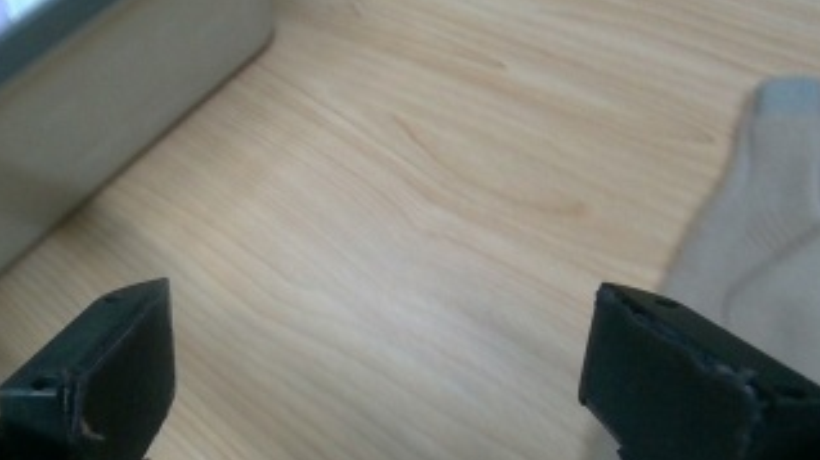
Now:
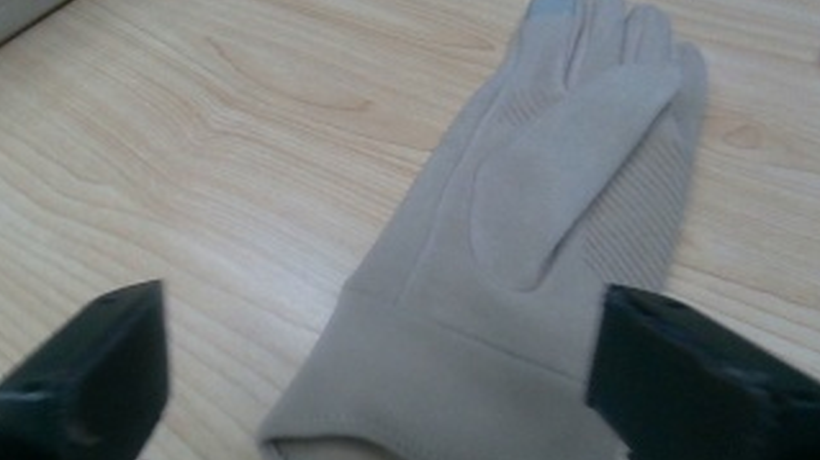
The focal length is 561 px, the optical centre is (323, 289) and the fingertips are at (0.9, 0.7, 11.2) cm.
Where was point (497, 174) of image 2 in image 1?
[760, 314]
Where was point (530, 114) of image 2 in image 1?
[787, 243]
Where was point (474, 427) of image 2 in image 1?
out of view
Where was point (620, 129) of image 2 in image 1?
out of view
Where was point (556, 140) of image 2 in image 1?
out of view
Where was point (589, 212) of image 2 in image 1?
out of view
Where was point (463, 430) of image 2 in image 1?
out of view
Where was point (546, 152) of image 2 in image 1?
[817, 296]
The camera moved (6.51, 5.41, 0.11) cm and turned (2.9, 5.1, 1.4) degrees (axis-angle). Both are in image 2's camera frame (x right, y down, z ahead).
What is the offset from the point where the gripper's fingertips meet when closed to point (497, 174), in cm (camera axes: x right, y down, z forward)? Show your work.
Match in image 1: (760, 314)
Lens distortion: small
Without the rotation = (760, 314) rotated by (-2.9, -5.1, -1.4) degrees = (687, 331)
Disparity in x = 687 - 497 = 190 px
Pixels from centre = 687 - 323 = 364 px
Depth = (focal length * move right - pixels from centre * move ahead) / disparity = (561 * 6.51 - 364 * 0.11) / 190 = (3652.11 - 40.04) / 190 = 3612.07 / 190 = 19.0 cm
Right of the camera = (x - centre x) * depth / focal length = (497 - 323) * 19.0 / 561 = 5.9 cm
Down from the camera = (y - centre y) * depth / focal length = (174 - 289) * 19.0 / 561 = -3.9 cm
From the fingertips = (right, down, depth) - fingertips = (5.9, -3.9, 19.0) - (0.9, 0.7, 11.2) = (5.0, -4.6, 7.8) cm
Between the fingers? no
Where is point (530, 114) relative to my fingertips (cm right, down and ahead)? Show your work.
Match in image 1: (787, 243)
Lens distortion: small
Without the rotation = (787, 243) rotated by (-2.9, -5.1, -1.4) degrees = (706, 264)
Disparity in x = 706 - 530 = 176 px
Pixels from centre = 706 - 323 = 383 px
Depth = (focal length * move right - pixels from centre * move ahead) / disparity = (561 * 6.51 - 383 * 0.11) / 176 = (3652.11 - 42.13) / 176 = 3609.98 / 176 = 20.5 cm
Right of the camera = (x - centre x) * depth / focal length = (530 - 323) * 20.5 / 561 = 7.6 cm
Down from the camera = (y - centre y) * depth / focal length = (114 - 289) * 20.5 / 561 = -6.4 cm
From the fingertips = (right, down, depth) - fingertips = (7.6, -6.4, 20.5) - (0.9, 0.7, 11.2) = (6.7, -7.1, 9.3) cm
Between the fingers? no
